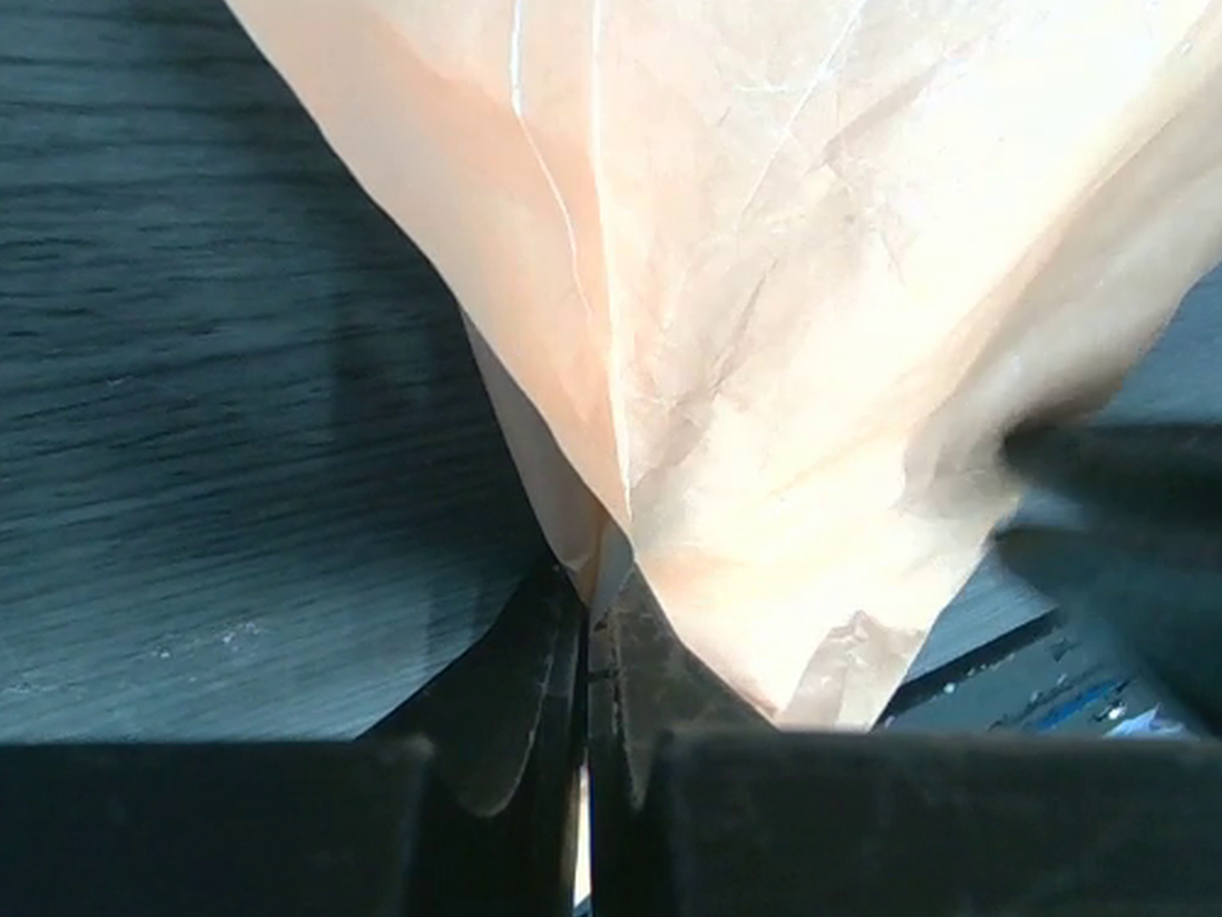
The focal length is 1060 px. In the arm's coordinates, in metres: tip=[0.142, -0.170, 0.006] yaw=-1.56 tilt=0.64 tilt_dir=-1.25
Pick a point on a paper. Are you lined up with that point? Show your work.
Paper: pixel (781, 210)
Spot straight below the gripper: (567, 556)
Error right in the picture ≈ 0.031 m
Error up in the picture ≈ 0.047 m
Picture right, in the arm's axes = (cos(yaw), sin(yaw)) = (cos(-1.56), sin(-1.56)) = (0.011, -1.000)
Picture up, in the arm's axes = (-sin(yaw), cos(yaw)) = (1.000, 0.011)
Move = error right · picture right + error up · picture up = 0.031 · (0.011, -1.000) + 0.047 · (1.000, 0.011) = (0.047, -0.030) m
Goal = tip + move = (0.142, -0.170) + (0.047, -0.030) = (0.189, -0.200) m
Length of the move = √(0.047² + (-0.030)²) = 0.056 m
Lined up (within 0.02 m)? 0.056 ≥ 0.02, so no
